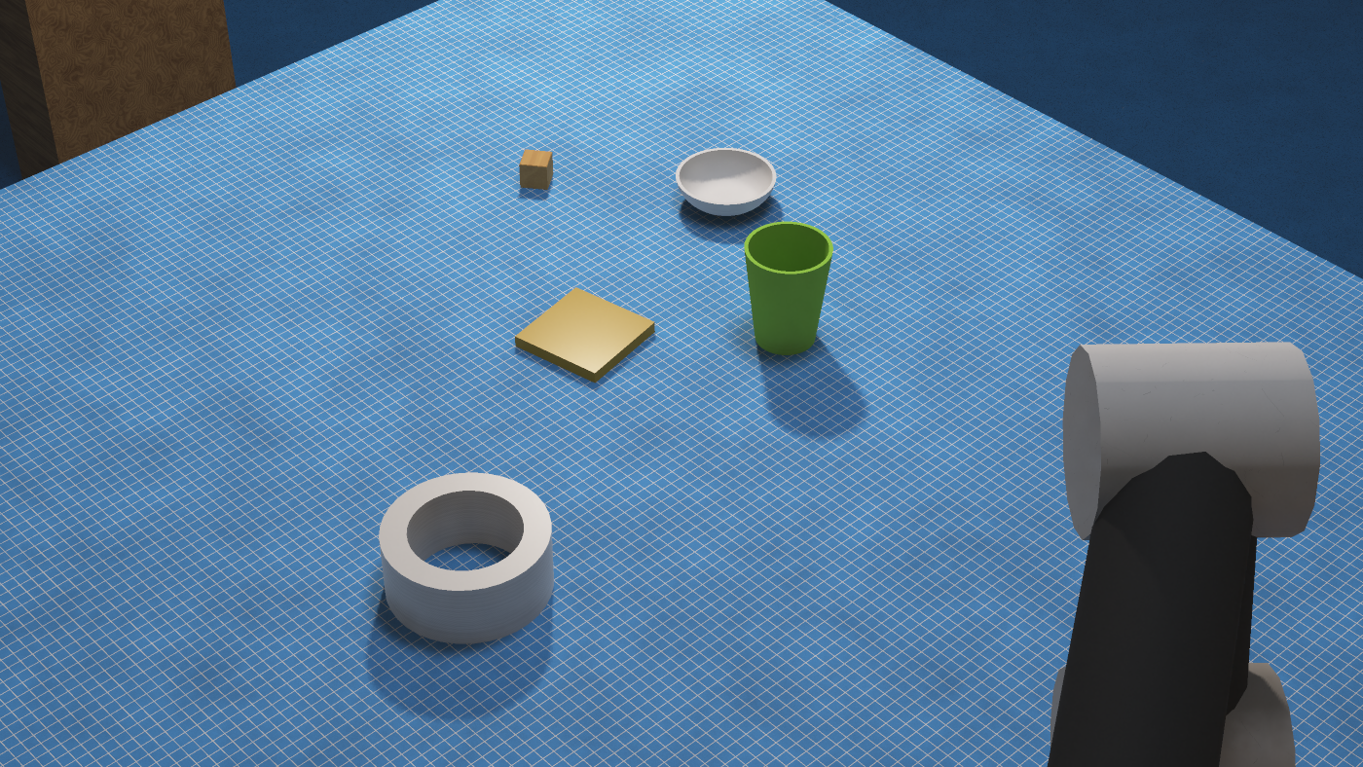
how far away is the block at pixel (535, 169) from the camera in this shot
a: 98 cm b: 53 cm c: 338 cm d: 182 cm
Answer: d
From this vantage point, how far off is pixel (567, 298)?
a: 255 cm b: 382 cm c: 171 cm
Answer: c
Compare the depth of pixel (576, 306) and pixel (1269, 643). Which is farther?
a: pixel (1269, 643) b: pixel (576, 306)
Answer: b
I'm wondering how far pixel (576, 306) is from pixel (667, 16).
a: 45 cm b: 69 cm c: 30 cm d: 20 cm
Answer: a
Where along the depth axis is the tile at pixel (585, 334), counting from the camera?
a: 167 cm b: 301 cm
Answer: a
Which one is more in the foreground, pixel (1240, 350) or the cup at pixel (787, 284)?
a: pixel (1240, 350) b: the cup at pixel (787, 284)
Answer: a
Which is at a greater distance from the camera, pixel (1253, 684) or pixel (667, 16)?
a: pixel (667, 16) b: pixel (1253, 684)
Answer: a
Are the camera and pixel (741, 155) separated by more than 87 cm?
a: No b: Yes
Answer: b
